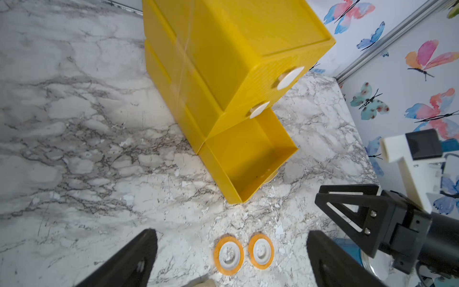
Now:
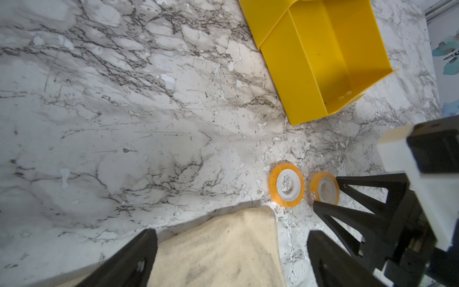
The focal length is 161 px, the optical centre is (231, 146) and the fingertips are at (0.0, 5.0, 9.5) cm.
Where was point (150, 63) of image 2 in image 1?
[114, 190]
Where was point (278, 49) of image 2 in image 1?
[206, 159]
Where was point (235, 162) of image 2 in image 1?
[183, 248]
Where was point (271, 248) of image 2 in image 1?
out of view
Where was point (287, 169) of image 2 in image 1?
[227, 242]
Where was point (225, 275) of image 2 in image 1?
out of view
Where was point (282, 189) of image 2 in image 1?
[226, 259]
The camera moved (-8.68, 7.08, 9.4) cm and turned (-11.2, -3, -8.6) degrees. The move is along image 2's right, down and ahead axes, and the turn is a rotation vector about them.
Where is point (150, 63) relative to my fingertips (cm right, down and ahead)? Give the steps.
Same point in image 1: (114, 190)
Lens distortion: small, but non-square pixels can throw off triangulation
Depth by eye ≈ 17.4 cm
Right of the camera ≈ -8.9 cm
Down from the camera ≈ -8.5 cm
Offset = (right, down, depth) - fingertips = (-8.9, -8.5, 17.4) - (0.0, 5.0, 9.5) = (-8.9, -13.5, 7.9) cm
Between the fingers? no
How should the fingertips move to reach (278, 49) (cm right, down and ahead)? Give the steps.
Same point in image 1: (206, 159)
Lens distortion: small, but non-square pixels can throw off triangulation
Depth by eye ≈ 19.8 cm
Right of the camera ≈ 5.8 cm
Down from the camera ≈ -11.2 cm
Offset = (right, down, depth) - fingertips = (5.8, -11.2, 19.8) - (0.0, 5.0, 9.5) = (5.8, -16.2, 10.3) cm
Between the fingers? no
